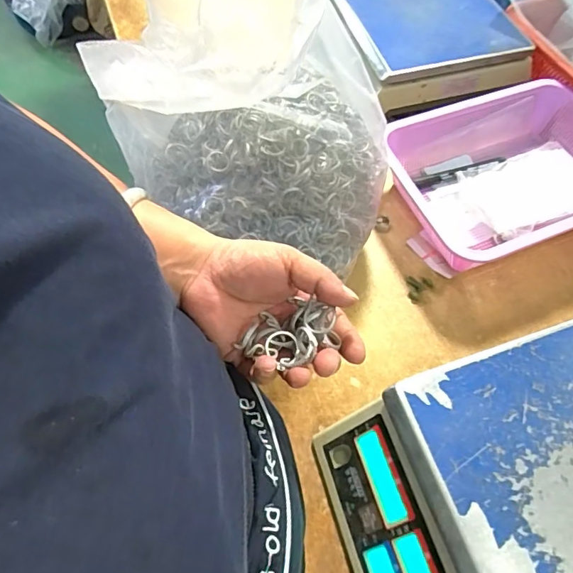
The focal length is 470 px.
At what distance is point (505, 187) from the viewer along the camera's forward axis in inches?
23.68

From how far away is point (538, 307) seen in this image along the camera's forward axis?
53.6 centimetres

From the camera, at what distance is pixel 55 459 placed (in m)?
0.12

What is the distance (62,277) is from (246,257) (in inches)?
6.31

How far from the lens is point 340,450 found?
0.45 m

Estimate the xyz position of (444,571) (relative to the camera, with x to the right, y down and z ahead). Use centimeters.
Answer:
(11.7, 20.8, 36.0)

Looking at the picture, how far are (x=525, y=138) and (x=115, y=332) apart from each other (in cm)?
69.9

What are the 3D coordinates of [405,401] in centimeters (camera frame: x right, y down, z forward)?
(9.9, 9.3, 39.4)

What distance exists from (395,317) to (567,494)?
0.24 meters

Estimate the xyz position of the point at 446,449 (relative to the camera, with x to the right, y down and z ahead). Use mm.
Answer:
(127, 127, 376)

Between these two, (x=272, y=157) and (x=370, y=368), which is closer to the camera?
(x=272, y=157)

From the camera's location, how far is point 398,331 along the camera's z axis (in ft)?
1.74

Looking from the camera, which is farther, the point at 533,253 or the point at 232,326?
the point at 533,253

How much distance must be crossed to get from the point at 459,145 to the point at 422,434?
43.3 centimetres

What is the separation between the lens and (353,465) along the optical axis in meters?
0.43

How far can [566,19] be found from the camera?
0.65 m

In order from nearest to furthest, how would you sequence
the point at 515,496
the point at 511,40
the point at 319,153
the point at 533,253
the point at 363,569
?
the point at 515,496
the point at 363,569
the point at 319,153
the point at 533,253
the point at 511,40

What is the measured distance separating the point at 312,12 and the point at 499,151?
0.47 m

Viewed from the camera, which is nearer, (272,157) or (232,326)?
(232,326)

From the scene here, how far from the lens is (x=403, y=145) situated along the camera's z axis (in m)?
0.61

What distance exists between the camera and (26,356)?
0.13 m

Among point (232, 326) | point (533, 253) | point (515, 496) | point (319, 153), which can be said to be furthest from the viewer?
point (533, 253)

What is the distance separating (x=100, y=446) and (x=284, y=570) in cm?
17.9
